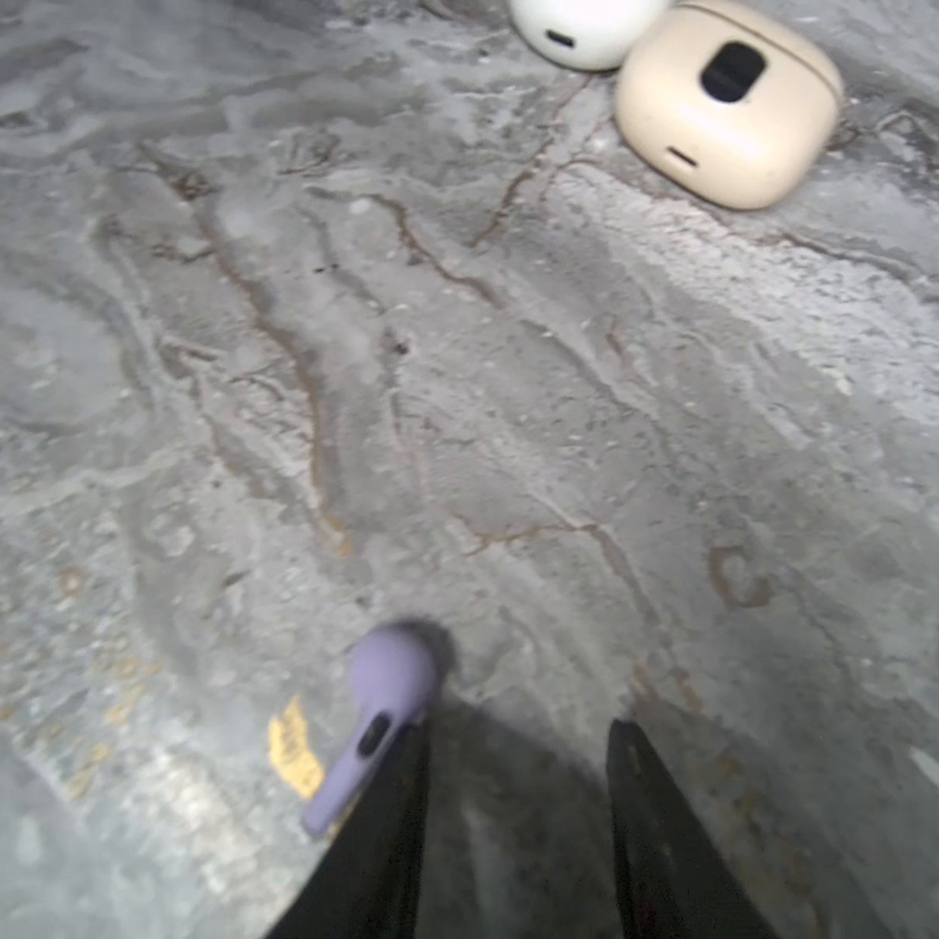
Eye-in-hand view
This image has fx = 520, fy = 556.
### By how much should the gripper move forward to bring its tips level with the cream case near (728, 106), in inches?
3.2 inches

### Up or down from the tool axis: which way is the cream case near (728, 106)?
Up

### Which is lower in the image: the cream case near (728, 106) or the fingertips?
The fingertips

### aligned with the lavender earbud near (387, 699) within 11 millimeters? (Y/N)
N

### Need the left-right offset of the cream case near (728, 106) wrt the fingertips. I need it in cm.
Right by 5.0 centimeters

